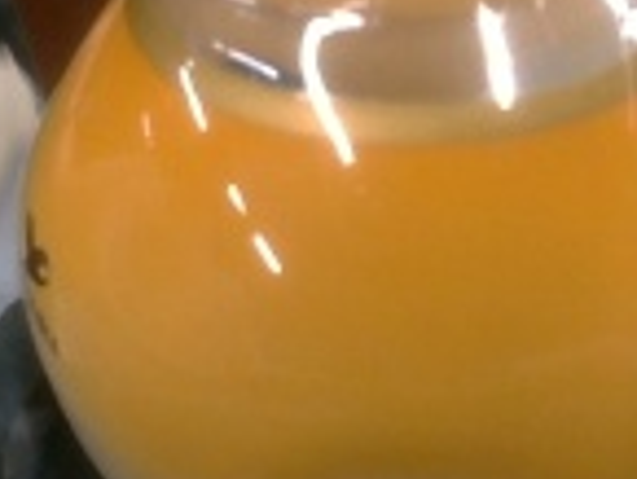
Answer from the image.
<question>Tell me the distance from the viewpoint to the spot at column 265, row 2. Report lengths in millimetres. Roughly is fine.</question>
<answer>64 mm</answer>
<question>From where this photo was taken, how far away is the spot at column 582, row 151, in millimetres? Roughly is fine.</question>
<answer>59 mm</answer>
<question>Give me the range from the camera to the orange juice bottle seen at column 428, row 279. Report lengths in millimetres. Roughly is fine.</question>
<answer>57 mm</answer>
<question>What distance separates the spot at column 116, row 362 from the camera, in millimetres? Roughly is fine.</question>
<answer>64 mm</answer>
<question>How far off is the spot at column 6, row 380 from whoever took this picture, in millimetres? Roughly is fine.</question>
<answer>80 mm</answer>
